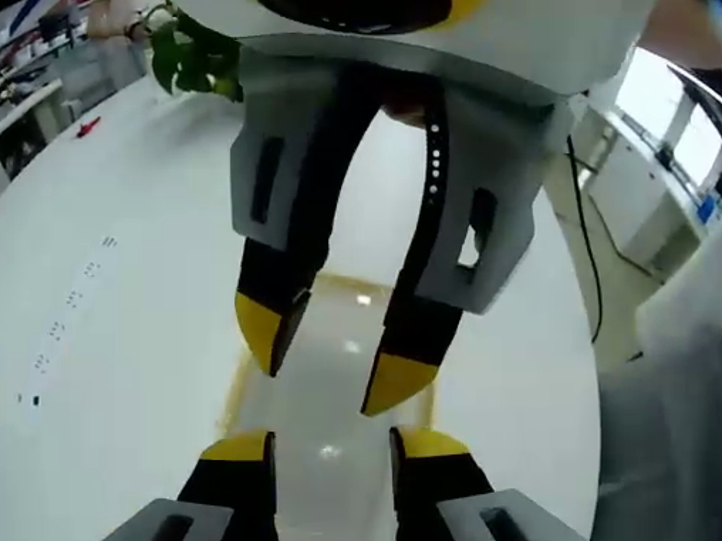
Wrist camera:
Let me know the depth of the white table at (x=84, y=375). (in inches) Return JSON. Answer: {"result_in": 6.9}
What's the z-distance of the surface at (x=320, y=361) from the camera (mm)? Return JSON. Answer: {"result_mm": 234}
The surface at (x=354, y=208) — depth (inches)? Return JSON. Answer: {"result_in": 13.8}
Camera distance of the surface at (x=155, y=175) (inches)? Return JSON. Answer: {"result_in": 13.8}
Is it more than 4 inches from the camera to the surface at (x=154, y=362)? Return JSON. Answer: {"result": true}
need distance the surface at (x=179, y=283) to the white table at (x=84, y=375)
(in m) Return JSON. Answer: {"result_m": 0.138}
